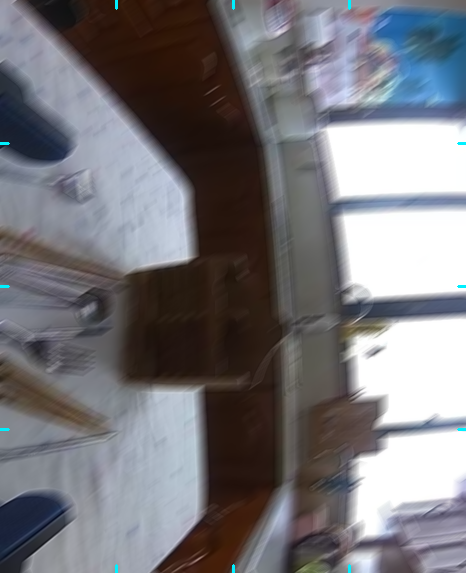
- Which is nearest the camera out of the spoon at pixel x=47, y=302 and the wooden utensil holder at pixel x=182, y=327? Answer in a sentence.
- That would be the spoon.
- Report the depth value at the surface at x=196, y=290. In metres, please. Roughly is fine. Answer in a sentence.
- I'd say 0.5 m.
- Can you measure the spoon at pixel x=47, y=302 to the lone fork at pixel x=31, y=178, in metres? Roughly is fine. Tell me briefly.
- approx 0.1 m
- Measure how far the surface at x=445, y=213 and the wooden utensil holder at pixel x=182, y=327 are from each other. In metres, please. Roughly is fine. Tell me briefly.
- Approximately 2.3 m.
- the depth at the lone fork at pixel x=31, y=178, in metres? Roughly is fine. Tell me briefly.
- 0.3 m, roughly.
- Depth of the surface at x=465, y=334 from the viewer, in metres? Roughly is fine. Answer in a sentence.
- The surface at x=465, y=334 sits about 2.0 m away.
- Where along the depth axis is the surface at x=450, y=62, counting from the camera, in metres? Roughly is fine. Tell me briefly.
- Depth: 1.8 m.
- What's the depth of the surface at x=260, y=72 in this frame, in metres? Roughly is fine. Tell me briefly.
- Looks like 1.6 m.
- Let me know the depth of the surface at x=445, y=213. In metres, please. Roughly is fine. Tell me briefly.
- Depth: 2.2 m.
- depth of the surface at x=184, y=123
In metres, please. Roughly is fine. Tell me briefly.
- Depth: 1.6 m.
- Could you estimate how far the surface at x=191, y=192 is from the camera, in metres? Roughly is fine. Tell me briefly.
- Estimated at 1.7 m.
